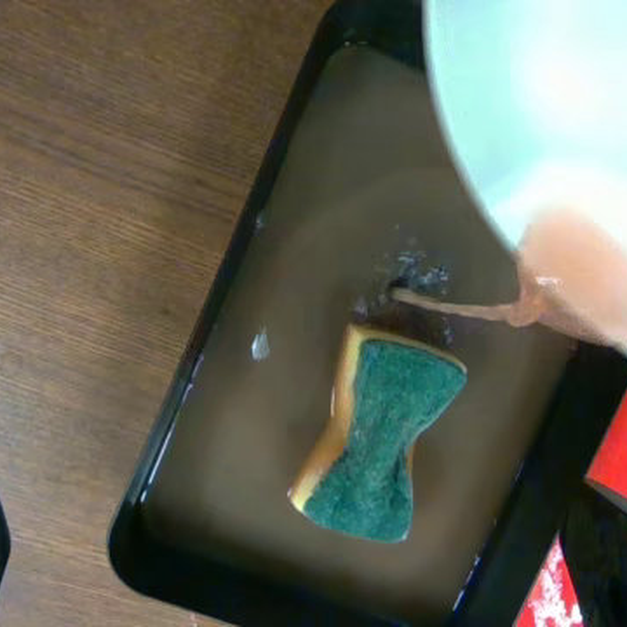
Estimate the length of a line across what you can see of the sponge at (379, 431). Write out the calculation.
Real size ≈ 9.2 cm
Edges: (344, 531), (412, 339)
Size in the image = √((412 − 344)² + (531 − 339)²) = 204 px
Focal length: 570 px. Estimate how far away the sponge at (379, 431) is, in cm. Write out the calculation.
Distance from the camera = focal length × real size ÷ size in the image = 570 × 9.2 ÷ 204 = 25.7 cm
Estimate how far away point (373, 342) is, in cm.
25.0
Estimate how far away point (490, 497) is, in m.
0.29
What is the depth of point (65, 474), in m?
0.27
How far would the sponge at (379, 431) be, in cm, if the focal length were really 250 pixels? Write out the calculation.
Distance from the camera = focal length × real size ÷ size in the image = 250 × 9.2 ÷ 204 = 11.3 cm
